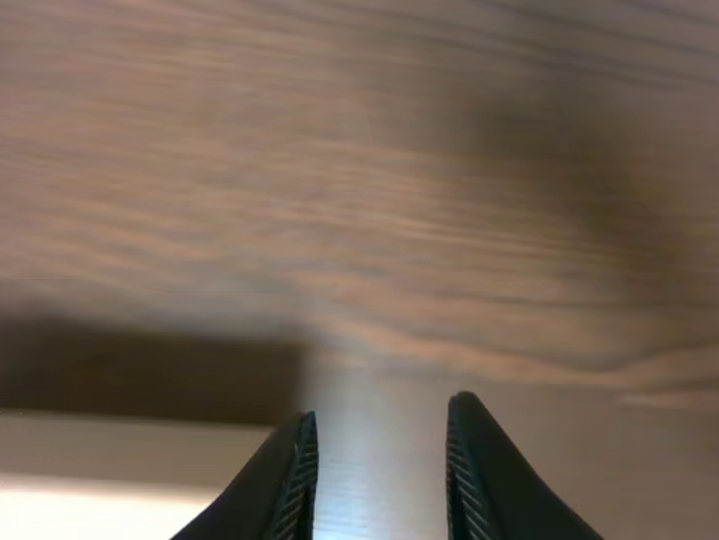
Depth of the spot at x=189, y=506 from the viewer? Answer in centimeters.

18.7 cm

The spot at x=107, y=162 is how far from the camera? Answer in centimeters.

29.1 cm

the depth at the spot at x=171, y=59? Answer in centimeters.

29.4 cm

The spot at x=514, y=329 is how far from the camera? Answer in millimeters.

290 mm

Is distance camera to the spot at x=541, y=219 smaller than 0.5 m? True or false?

true

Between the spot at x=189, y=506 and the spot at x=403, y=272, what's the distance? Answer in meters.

0.165 m

